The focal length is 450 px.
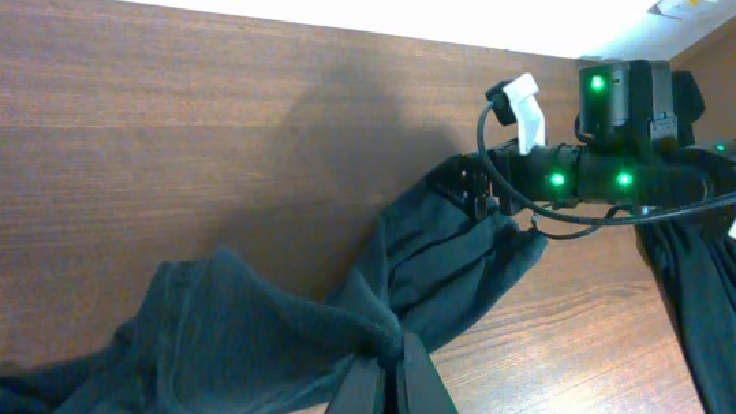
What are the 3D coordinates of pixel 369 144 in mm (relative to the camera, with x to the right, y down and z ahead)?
(2, -72, 510)

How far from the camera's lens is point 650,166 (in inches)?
13.26

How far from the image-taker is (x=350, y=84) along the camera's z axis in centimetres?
53.5

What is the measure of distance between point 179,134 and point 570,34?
634 mm

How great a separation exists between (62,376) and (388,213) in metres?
0.30

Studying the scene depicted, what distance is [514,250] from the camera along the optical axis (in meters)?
0.50

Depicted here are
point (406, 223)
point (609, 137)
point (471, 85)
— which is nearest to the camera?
point (609, 137)

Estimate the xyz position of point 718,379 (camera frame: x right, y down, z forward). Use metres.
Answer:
(0.482, 0.237, 0.576)

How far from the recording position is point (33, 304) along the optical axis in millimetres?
325

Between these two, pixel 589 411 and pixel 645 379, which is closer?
pixel 589 411

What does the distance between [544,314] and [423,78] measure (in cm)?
34.0

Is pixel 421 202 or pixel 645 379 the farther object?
pixel 645 379

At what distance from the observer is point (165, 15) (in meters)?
0.47

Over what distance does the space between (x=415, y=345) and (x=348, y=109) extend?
0.46 meters

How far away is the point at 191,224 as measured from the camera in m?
0.39

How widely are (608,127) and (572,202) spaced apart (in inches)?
3.21

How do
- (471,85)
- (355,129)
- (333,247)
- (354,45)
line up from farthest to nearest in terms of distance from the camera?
(471,85) → (354,45) → (355,129) → (333,247)

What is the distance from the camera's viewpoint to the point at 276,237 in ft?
1.37

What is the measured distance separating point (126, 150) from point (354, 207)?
0.700 feet

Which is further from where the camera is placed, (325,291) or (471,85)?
(471,85)

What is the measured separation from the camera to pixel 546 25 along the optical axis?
676mm

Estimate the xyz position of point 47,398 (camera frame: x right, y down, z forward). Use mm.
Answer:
(-212, 126, 306)

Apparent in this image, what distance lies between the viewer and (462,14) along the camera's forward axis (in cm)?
60.2
